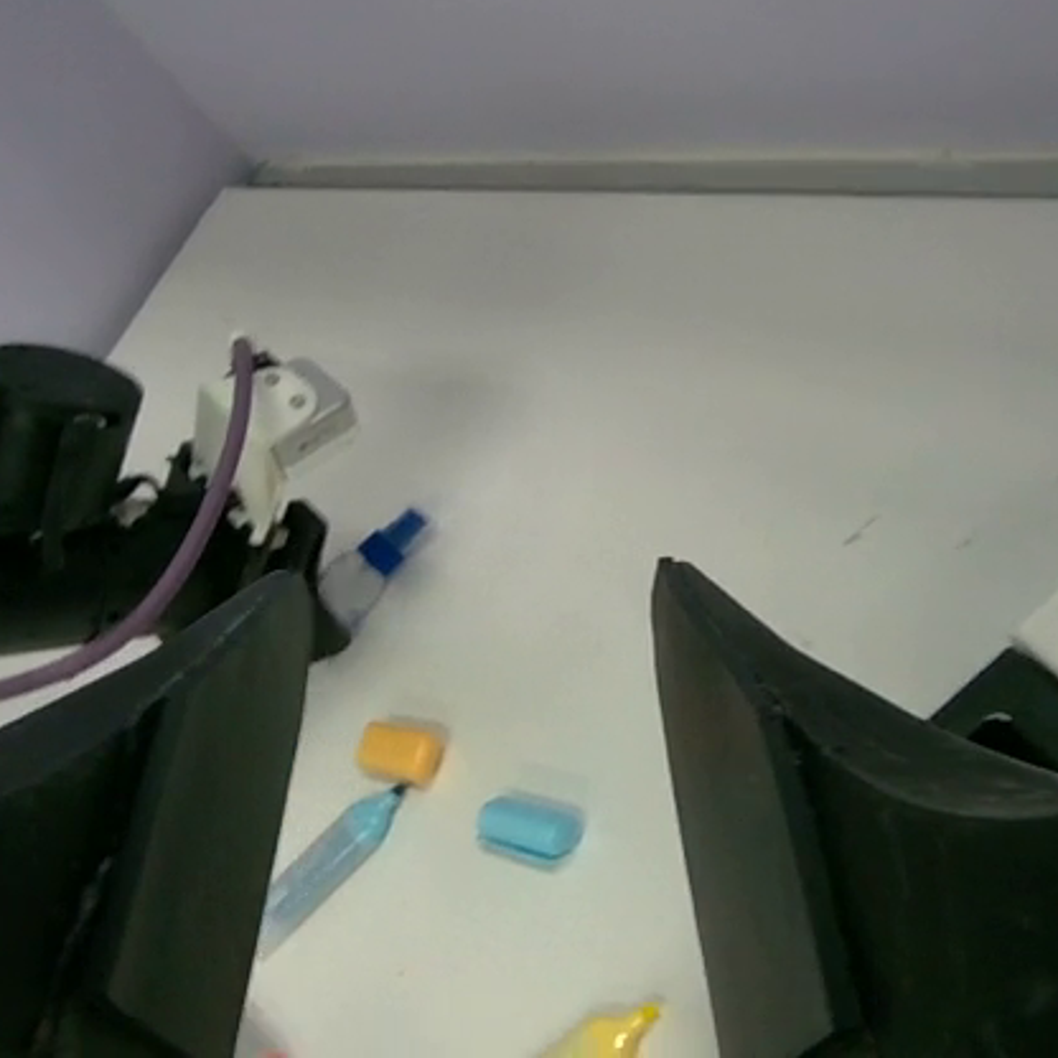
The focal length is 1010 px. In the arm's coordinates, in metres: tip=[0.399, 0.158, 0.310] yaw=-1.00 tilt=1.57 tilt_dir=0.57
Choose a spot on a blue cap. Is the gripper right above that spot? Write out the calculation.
Blue cap: at (390, 542)
Where the gripper would land: (884, 977)
Offset right in the picture ~ -0.202 m
Offset up in the picture ~ 0.228 m
Picture right, in the arm's axes = (cos(yaw), sin(yaw)) = (cos(-1.00), sin(-1.00)) = (0.540, -0.841)
Picture up, in the arm's axes = (-sin(yaw), cos(yaw)) = (0.841, 0.540)
Move = offset right * picture right + offset up * picture up = -0.202 * (0.540, -0.841) + 0.228 * (0.841, 0.540) = (0.083, 0.293) m
Goal = tip + move = (0.399, 0.158) + (0.083, 0.293) = (0.482, 0.451) m
Distance to move = sqrt(0.083**2 + 0.293**2) = 0.305 m
Lined up (within 0.02 m)? 0.305 >= 0.02, so no
